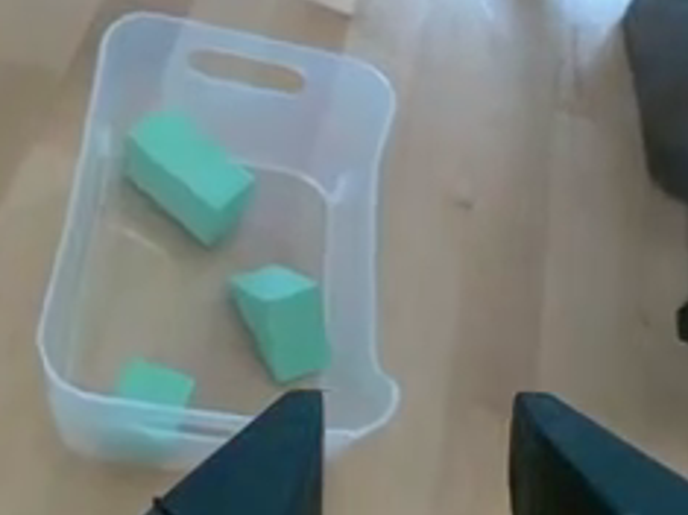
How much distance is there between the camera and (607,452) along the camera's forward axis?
0.087m

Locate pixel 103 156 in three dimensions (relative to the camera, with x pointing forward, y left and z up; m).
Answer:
(0.477, 0.121, 0.051)

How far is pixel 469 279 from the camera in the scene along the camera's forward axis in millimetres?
522

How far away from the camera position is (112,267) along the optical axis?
45.9cm

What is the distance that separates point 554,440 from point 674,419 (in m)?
0.459

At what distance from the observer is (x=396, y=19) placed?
0.624m

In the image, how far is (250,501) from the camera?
0.250 ft

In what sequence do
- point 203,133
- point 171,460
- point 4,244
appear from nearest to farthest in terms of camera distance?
point 171,460 → point 4,244 → point 203,133

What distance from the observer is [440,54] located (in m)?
0.617

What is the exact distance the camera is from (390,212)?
1.745ft

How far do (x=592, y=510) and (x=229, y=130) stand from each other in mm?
432

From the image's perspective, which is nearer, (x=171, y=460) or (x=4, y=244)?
(x=171, y=460)

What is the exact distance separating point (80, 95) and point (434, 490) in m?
0.277

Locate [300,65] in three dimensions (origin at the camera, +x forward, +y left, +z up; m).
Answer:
(0.454, 0.021, 0.091)

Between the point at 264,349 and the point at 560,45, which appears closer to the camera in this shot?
the point at 264,349

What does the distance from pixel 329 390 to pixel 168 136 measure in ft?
0.483

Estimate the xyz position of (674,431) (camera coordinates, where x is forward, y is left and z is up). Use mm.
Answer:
(510, -178, -94)

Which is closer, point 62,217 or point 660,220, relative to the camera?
point 62,217

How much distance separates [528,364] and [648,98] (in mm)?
237

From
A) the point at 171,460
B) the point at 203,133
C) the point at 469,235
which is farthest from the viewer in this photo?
the point at 469,235

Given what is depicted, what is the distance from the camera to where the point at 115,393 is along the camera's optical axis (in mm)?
422

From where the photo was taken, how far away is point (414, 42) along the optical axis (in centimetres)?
61.6

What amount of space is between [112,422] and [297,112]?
0.191 meters
